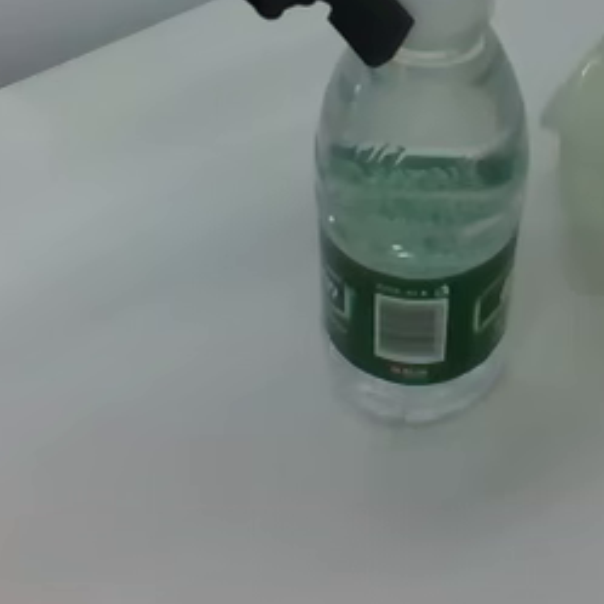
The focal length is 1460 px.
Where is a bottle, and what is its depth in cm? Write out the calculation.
Location: (423, 134)
Edge pixels: (318, 166), (527, 166)
Size in pixels = 527 − 318 = 209 px
Real size ≈ 6.1 cm
Distance = focal length × real size ÷ size in pixels = 1460 × 6.1 ÷ 209 = 42.6 cm
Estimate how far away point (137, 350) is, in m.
0.564
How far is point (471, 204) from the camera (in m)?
0.418
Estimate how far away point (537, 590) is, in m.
0.397
